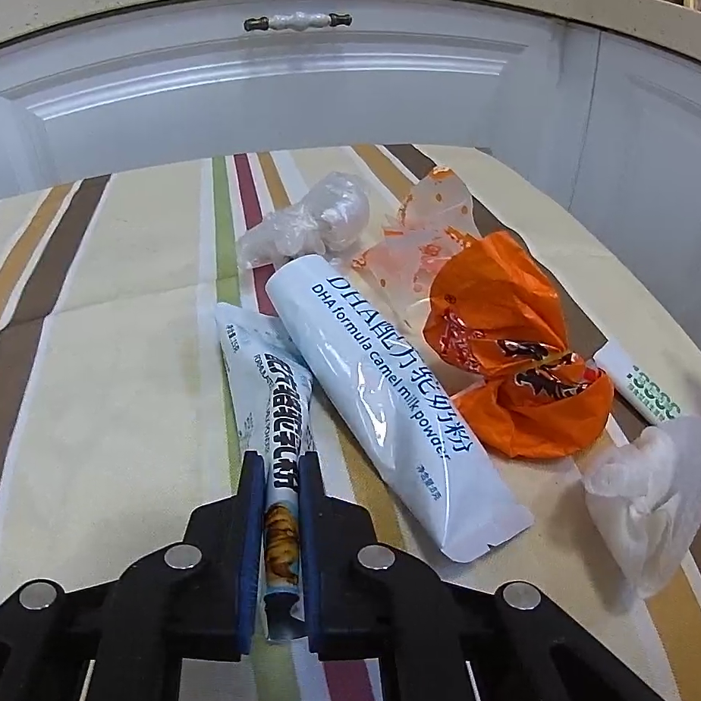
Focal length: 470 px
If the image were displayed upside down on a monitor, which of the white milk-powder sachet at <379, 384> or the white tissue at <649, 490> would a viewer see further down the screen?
the white milk-powder sachet
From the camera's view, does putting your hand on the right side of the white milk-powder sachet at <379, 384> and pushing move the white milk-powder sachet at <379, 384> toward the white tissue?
no
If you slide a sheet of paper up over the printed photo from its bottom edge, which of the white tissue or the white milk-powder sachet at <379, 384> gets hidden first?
the white tissue
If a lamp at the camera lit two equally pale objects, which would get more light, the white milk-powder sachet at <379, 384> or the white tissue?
the white tissue
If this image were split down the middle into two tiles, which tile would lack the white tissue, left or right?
left
